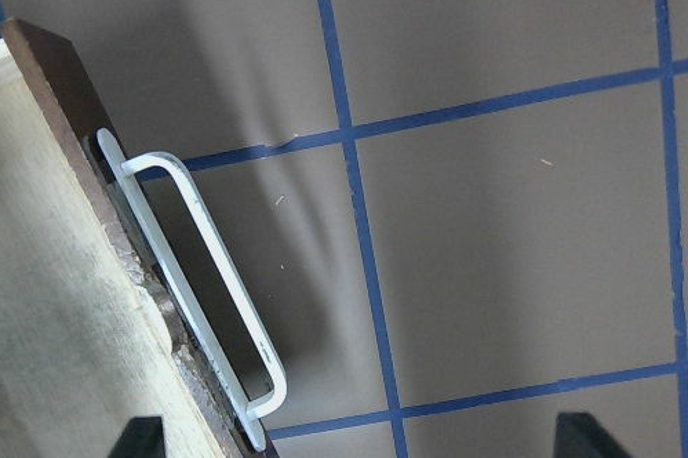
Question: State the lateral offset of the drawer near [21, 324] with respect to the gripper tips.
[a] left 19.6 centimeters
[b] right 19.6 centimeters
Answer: a

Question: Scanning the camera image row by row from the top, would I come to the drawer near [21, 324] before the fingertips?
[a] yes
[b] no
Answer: a

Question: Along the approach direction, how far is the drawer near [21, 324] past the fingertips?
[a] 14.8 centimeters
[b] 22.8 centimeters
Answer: b

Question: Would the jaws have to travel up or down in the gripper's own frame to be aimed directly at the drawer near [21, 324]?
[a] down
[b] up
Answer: a

